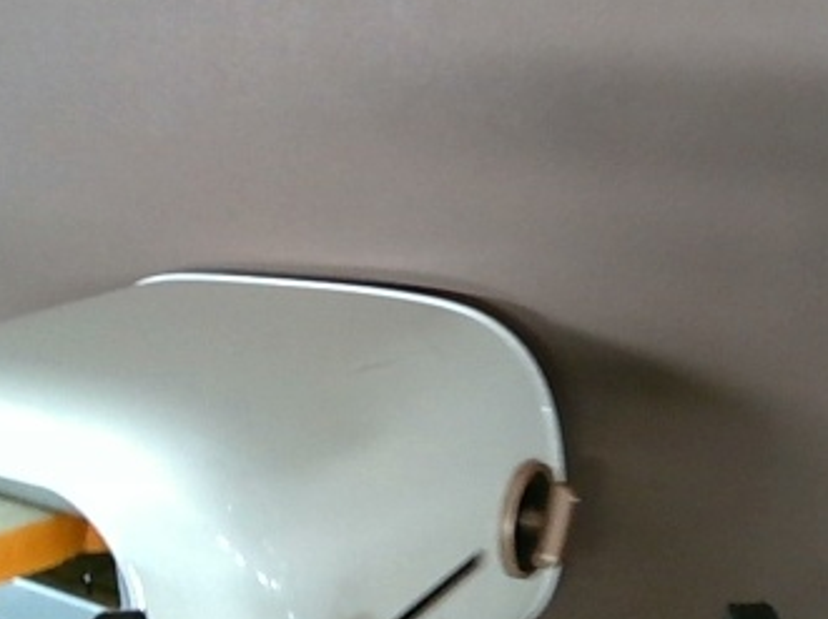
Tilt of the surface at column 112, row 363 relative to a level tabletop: 90 deg
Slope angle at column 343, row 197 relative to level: 0 deg
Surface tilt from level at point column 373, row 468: 89 deg
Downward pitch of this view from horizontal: 54 deg
